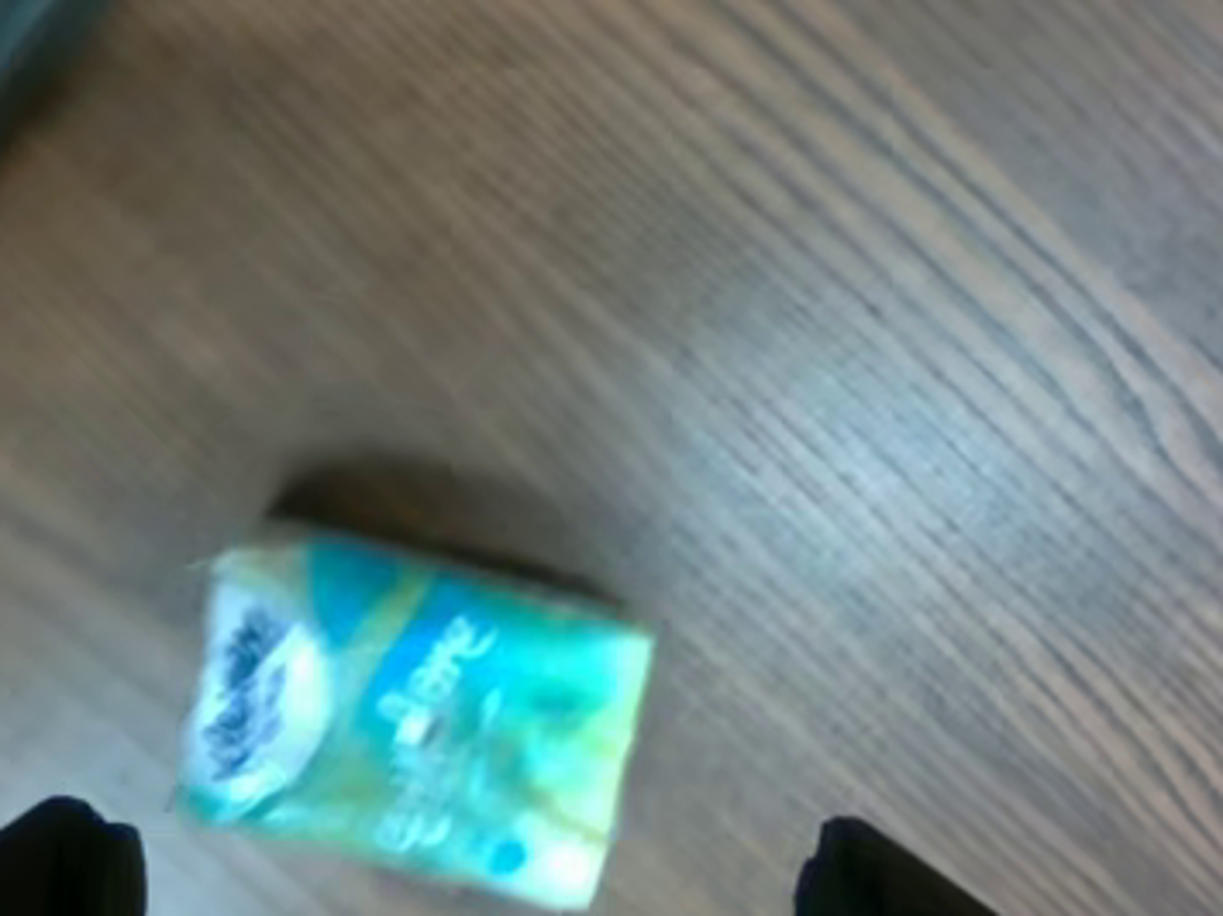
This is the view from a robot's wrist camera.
If you ran np.flipud on the photo, which side would the teal tissue pack appear on, left or right?
Left.
Would the NumPy slice img[:, img.shape[1] // 2:] include the teal tissue pack?
No.
